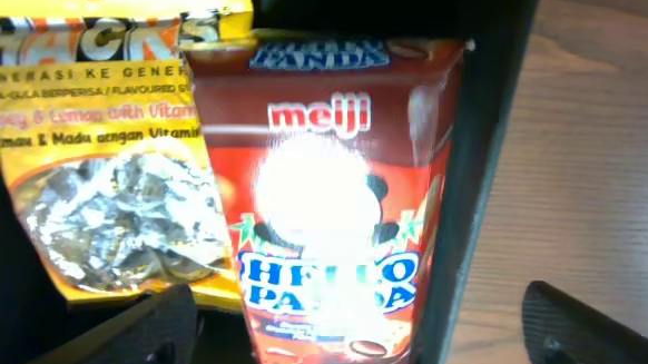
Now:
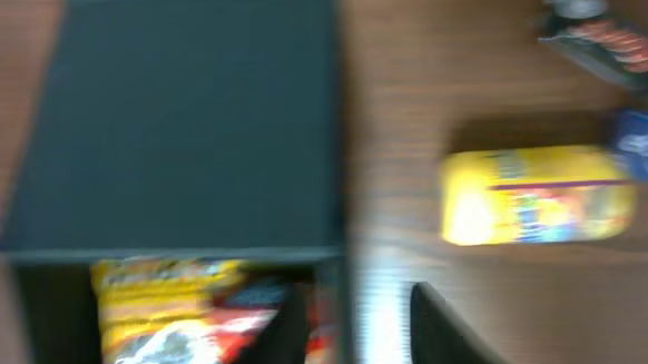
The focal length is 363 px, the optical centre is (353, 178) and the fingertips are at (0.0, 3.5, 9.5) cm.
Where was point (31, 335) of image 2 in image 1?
out of view
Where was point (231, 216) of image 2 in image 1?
out of view
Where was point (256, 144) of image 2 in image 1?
out of view
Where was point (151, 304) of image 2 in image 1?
[88, 108]
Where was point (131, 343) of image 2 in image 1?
[65, 177]
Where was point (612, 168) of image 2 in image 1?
out of view
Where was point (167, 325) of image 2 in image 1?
[129, 147]
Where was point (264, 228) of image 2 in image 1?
out of view
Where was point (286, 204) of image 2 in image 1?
out of view
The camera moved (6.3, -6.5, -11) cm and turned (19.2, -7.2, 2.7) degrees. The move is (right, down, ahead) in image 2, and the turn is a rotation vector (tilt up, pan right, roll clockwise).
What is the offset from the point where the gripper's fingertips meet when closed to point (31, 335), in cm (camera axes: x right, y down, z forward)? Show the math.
Same point in image 1: out of view, so can't triangulate
Depth: about 22.7 cm
Right of the camera: about -20.4 cm
Down from the camera: about 10.0 cm
Offset = (right, down, depth) - fingertips = (-20.4, 10.0, 22.7) - (0.0, 3.5, 9.5) = (-20.4, 6.5, 13.2) cm
If I closed now, would that point be between the fingertips? no
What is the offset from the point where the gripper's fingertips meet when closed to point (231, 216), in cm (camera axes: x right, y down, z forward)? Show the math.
Same point in image 1: out of view, so can't triangulate
Depth: about 19.6 cm
Right of the camera = (x - centre x) * depth / focal length = (231 - 353) * 19.6 / 363 = -6.6 cm
Down from the camera = (y - centre y) * depth / focal length = (216 - 178) * 19.6 / 363 = 2.1 cm
Offset = (right, down, depth) - fingertips = (-6.6, 2.1, 19.6) - (0.0, 3.5, 9.5) = (-6.6, -1.4, 10.1) cm
If I closed now, would that point be between the fingertips? no
